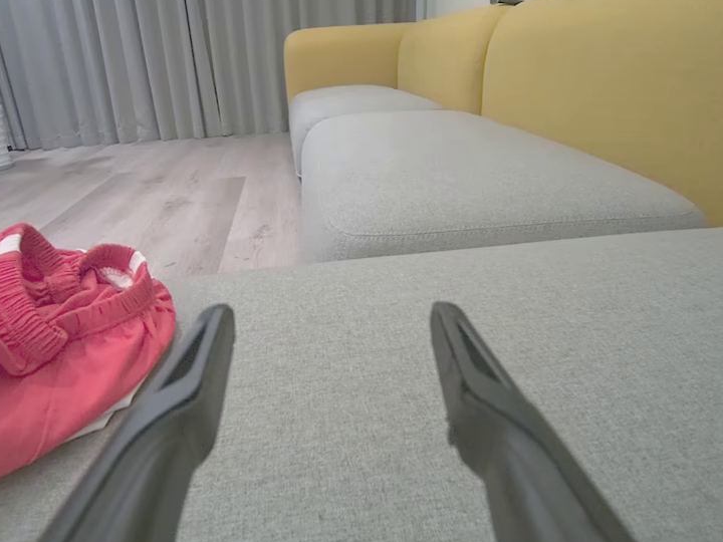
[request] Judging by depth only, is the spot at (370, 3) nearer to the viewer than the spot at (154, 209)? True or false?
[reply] false
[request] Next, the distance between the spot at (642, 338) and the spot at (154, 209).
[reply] The distance is about 1.94 m.
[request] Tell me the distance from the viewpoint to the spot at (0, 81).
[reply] The spot at (0, 81) sits about 3.25 m away.
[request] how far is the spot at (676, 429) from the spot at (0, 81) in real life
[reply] Just about 4.27 m.
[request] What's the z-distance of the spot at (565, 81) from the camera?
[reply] It's roughly 1.16 m from the lens.
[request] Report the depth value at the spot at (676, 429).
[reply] Somewhere near 0.24 m.
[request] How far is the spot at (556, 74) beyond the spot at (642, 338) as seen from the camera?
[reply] The spot at (556, 74) sits 0.90 m further back.
